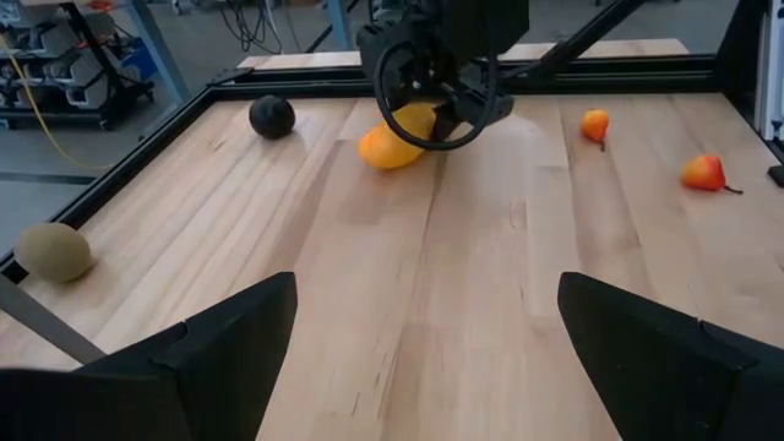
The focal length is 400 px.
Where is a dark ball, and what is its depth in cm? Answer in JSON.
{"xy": [273, 118], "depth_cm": 51.6}
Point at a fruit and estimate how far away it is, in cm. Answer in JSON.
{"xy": [703, 177], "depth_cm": 36.2}
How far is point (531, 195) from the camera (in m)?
0.394
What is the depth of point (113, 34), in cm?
263.9
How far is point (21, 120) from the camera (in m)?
2.687
